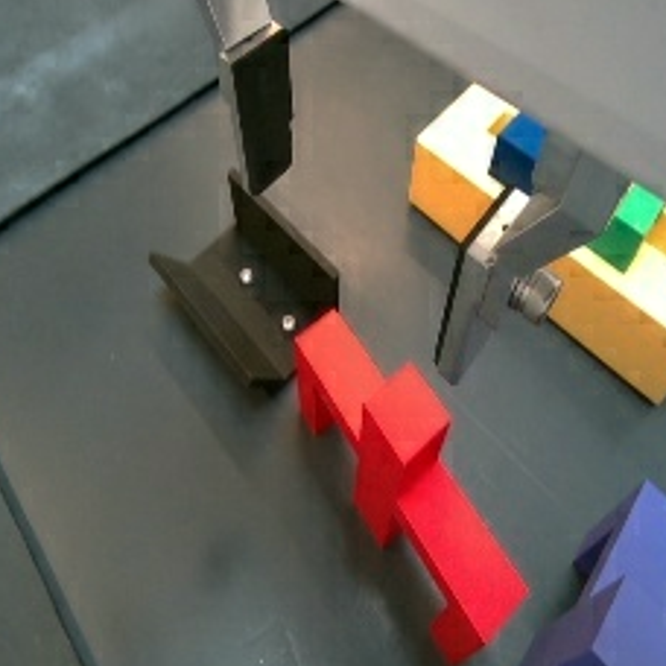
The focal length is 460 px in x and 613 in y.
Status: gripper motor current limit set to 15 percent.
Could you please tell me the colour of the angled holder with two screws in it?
The angled holder is black.

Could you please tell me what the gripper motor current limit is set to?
The gripper motor current limit is set to 15 percent.

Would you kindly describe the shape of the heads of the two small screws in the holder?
The screw heads are round.

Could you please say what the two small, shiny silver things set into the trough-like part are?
They are screws.

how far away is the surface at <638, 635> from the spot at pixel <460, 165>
10.6 inches.

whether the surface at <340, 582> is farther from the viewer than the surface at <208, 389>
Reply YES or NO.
NO.

